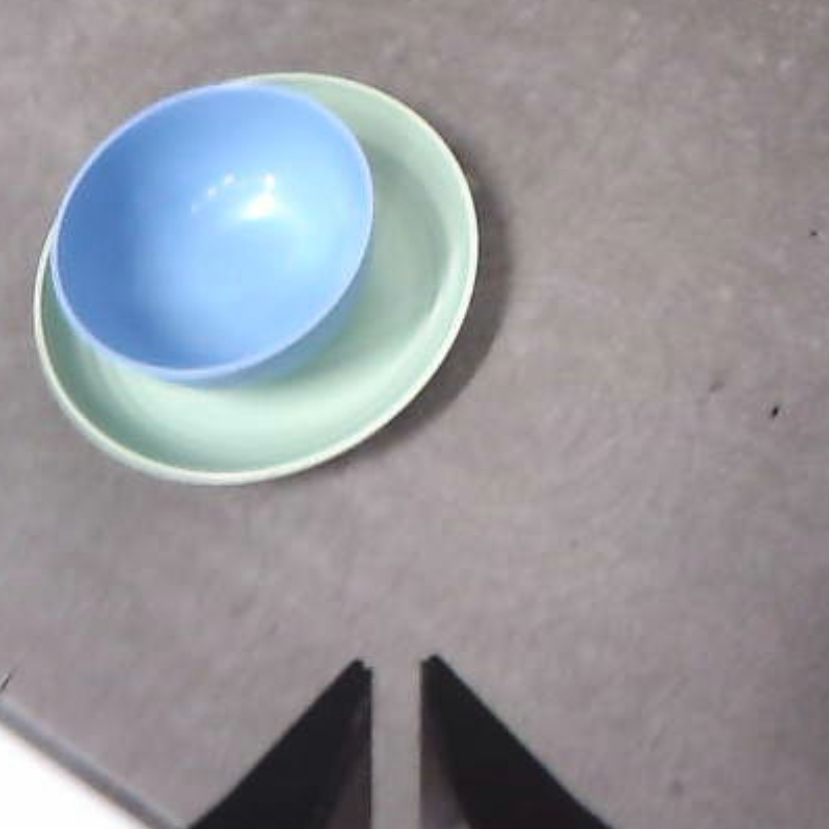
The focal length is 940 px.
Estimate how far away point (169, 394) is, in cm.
42.1
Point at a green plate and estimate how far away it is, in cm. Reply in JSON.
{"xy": [246, 432], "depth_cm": 40.5}
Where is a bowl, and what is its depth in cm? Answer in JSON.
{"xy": [215, 219], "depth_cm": 43.3}
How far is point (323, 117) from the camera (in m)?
0.391
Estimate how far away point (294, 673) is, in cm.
37.4
